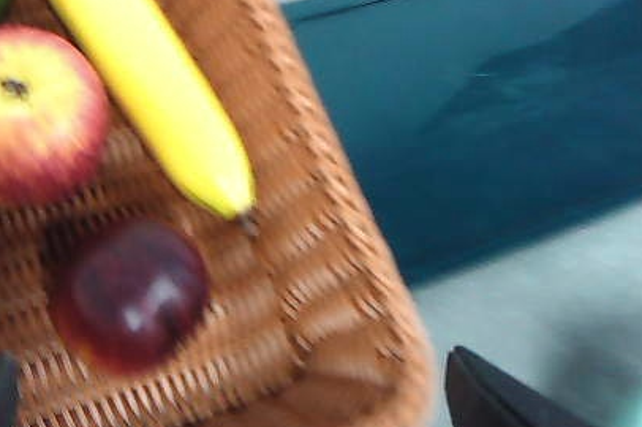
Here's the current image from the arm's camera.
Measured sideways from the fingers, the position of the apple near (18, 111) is 3.1 in to the left.
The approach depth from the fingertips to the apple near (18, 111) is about 5.9 in.
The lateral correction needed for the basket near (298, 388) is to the right.
